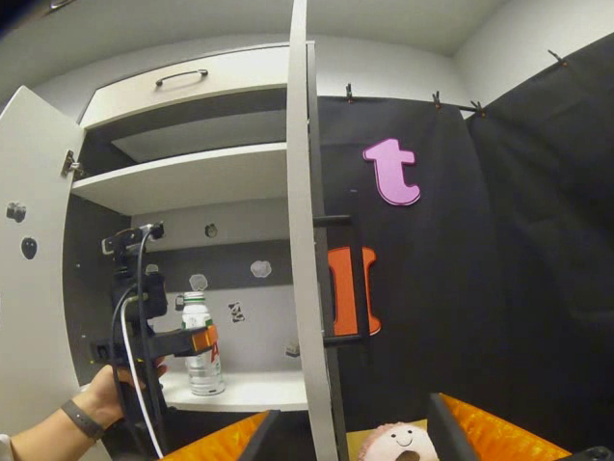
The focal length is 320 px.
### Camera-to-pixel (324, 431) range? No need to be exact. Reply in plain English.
170 mm.

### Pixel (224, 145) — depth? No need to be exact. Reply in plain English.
It's about 775 mm away.

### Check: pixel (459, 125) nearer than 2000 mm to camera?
yep

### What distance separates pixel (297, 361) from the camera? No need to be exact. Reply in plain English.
The camera is 713 mm from pixel (297, 361).

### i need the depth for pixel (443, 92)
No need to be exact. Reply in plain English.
The depth is 1695 mm.

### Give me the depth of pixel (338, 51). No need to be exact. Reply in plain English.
Estimated at 1756 mm.

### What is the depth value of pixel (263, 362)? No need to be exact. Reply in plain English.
That's 711 mm.

